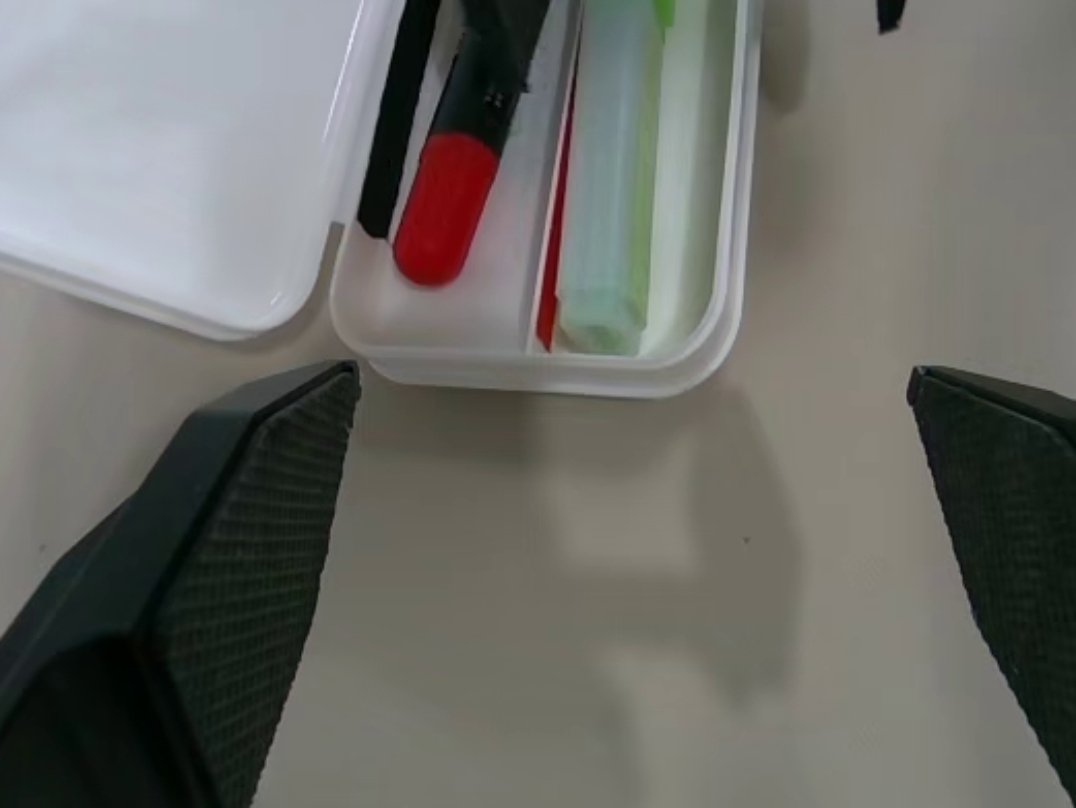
the red cap at pixel (457, 168) maximum length:
32mm.
the red cap at pixel (457, 168) aperture needed:
14mm.
the red cap at pixel (457, 168) camera depth:
163mm.
